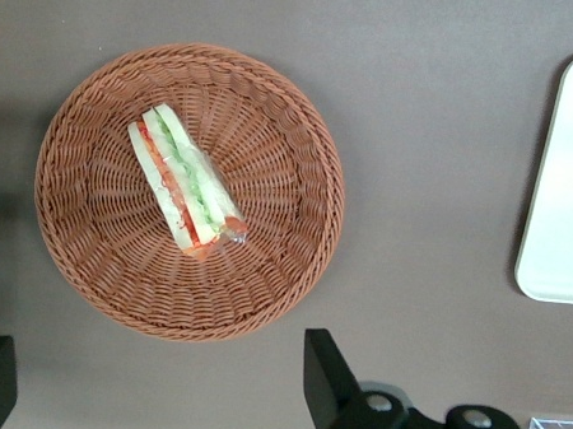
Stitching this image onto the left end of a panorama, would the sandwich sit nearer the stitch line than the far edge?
No.
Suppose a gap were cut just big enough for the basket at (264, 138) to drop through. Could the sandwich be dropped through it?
Yes.
